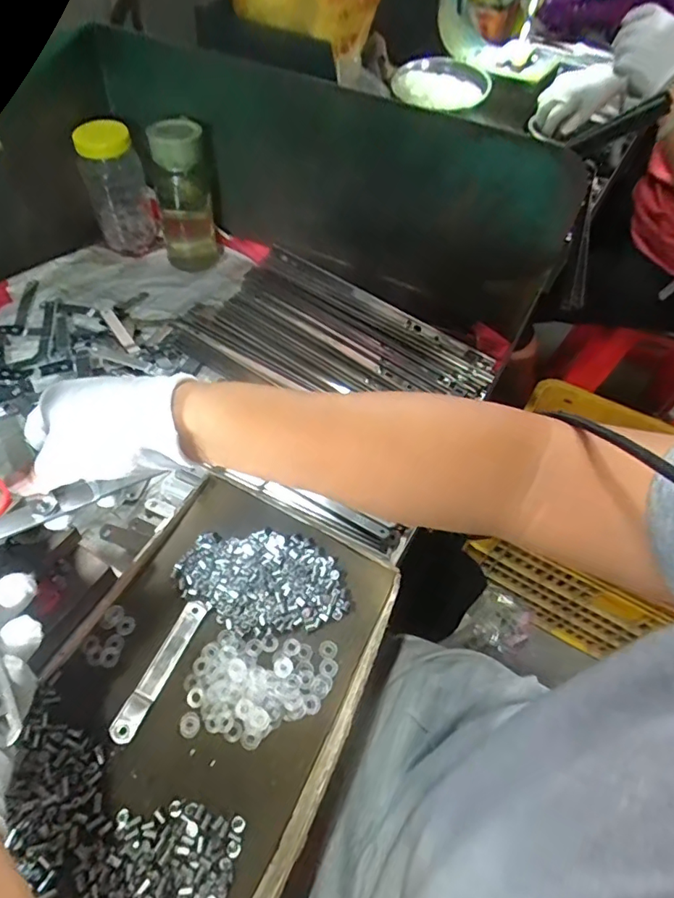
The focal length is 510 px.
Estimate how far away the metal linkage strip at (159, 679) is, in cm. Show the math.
Endpoints: (200, 602), (114, 743)
Real size ≈ 11.5 cm
Size in the image = √((200 − 114)² + (743 − 602)²) = 165 px
Depth = focal length × real size / size in the image = 510 × 11.5 / 165 = 35.5 cm
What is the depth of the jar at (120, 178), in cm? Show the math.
Endpoints: (94, 119), (143, 254)
Real size ≈ 20.1 cm
Size in the image = √((143 − 94)² + (254 − 119)²) = 144 px
Depth = focal length × real size / size in the image = 510 × 20.1 / 144 = 71.2 cm
